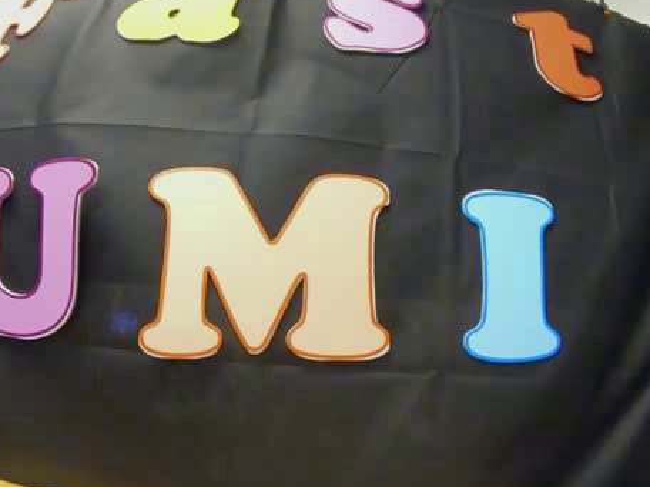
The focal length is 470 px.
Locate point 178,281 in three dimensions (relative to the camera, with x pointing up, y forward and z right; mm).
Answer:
(-57, 630, -209)

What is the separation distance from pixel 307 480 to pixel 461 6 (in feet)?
3.462

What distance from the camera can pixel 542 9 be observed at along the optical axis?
0.849 metres

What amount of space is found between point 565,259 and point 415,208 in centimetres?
28.2

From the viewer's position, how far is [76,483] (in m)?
0.579

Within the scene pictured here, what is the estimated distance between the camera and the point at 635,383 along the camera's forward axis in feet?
2.234

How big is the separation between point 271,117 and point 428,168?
0.265 meters

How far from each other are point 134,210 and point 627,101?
1.016m

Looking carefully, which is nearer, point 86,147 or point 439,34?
point 86,147

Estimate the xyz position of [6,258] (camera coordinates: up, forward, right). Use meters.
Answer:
(-0.003, 0.612, -0.514)

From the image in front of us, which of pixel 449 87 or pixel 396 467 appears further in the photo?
pixel 449 87

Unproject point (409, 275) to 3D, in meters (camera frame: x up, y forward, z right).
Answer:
(-0.052, 0.677, 0.128)

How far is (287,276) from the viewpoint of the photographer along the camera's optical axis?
648 mm

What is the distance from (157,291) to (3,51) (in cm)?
70.8

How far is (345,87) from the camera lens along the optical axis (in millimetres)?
736

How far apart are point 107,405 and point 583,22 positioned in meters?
1.350

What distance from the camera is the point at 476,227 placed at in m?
0.707

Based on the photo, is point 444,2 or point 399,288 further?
point 444,2

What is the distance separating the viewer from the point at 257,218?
26.21 inches

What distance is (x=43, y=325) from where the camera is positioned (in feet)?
1.947

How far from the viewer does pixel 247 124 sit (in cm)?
70.3
